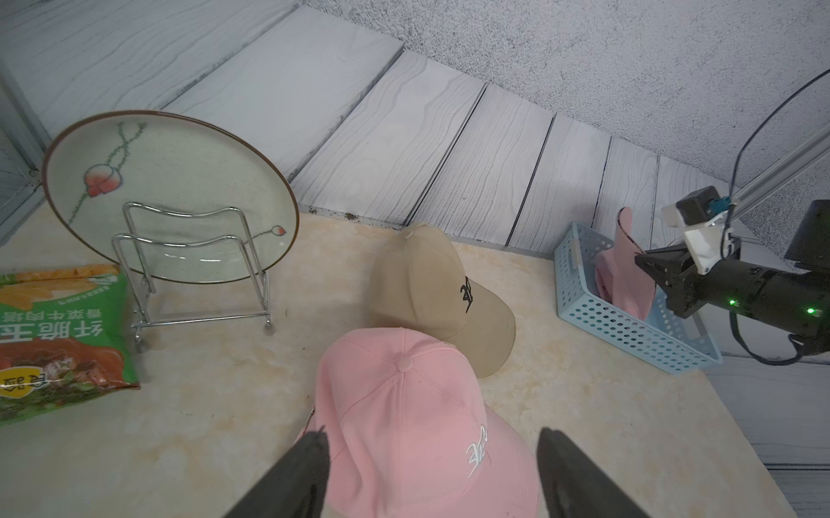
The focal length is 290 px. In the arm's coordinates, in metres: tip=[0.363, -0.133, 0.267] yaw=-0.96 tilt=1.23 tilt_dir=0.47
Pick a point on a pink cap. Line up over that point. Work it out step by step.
Pink cap: at (428, 456)
Where the gripper would land: (327, 511)
Gap right in the picture: about 0.060 m
Gap up in the picture: about 0.029 m
Picture right, in the arm's axes = (cos(yaw), sin(yaw)) = (cos(-0.96), sin(-0.96)) = (0.574, -0.819)
Picture up, in the arm's axes = (-sin(yaw), cos(yaw)) = (0.819, 0.574)
Move = gap right * picture right + gap up * picture up = 0.060 * (0.574, -0.819) + 0.029 * (0.819, 0.574) = (0.058, -0.032) m
New position = tip + move = (0.363, -0.133) + (0.058, -0.032) = (0.421, -0.165) m
Length of the move = sqrt(0.058^2 + (-0.032)^2) = 0.066 m
Already lined up (within 0.02 m)? 0.066 >= 0.02, so no
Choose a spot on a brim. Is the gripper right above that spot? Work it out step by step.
Brim: at (485, 339)
Where the gripper would land: (327, 511)
Gap right in the picture: about 0.187 m
Gap up in the picture: about 0.199 m
Picture right, in the arm's axes = (cos(yaw), sin(yaw)) = (cos(-0.96), sin(-0.96)) = (0.574, -0.819)
Picture up, in the arm's axes = (-sin(yaw), cos(yaw)) = (0.819, 0.574)
Move = gap right * picture right + gap up * picture up = 0.187 * (0.574, -0.819) + 0.199 * (0.819, 0.574) = (0.270, -0.039) m
New position = tip + move = (0.363, -0.133) + (0.270, -0.039) = (0.633, -0.172) m
Length of the move = sqrt(0.270^2 + (-0.039)^2) = 0.273 m
Lined up (within 0.02 m)? 0.273 >= 0.02, so no
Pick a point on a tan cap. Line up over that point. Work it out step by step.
Tan cap: at (425, 297)
Where the gripper would land: (327, 511)
Gap right in the picture: about 0.063 m
Gap up in the picture: about 0.187 m
Picture right, in the arm's axes = (cos(yaw), sin(yaw)) = (cos(-0.96), sin(-0.96)) = (0.574, -0.819)
Picture up, in the arm's axes = (-sin(yaw), cos(yaw)) = (0.819, 0.574)
Move = gap right * picture right + gap up * picture up = 0.063 * (0.574, -0.819) + 0.187 * (0.819, 0.574) = (0.189, 0.056) m
New position = tip + move = (0.363, -0.133) + (0.189, 0.056) = (0.552, -0.077) m
Length of the move = sqrt(0.189^2 + 0.056^2) = 0.197 m
Already lined up (within 0.02 m)? 0.197 >= 0.02, so no
